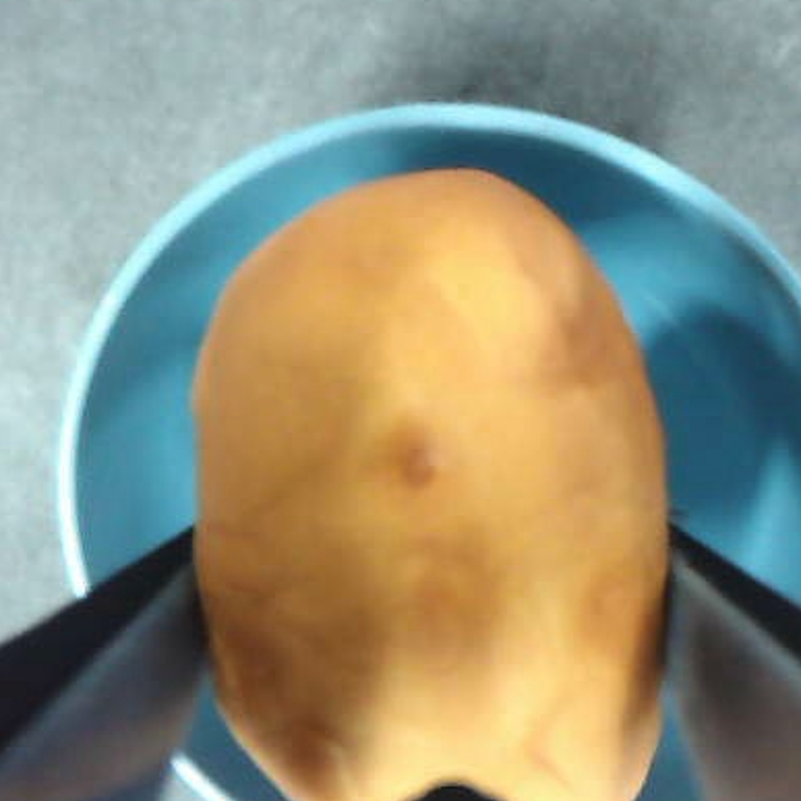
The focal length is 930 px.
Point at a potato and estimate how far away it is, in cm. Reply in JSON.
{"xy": [431, 551], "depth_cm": 9.2}
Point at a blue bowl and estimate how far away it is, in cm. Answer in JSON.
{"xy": [777, 454], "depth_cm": 15.0}
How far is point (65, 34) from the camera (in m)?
0.192
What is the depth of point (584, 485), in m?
0.098
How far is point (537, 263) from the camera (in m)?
0.100
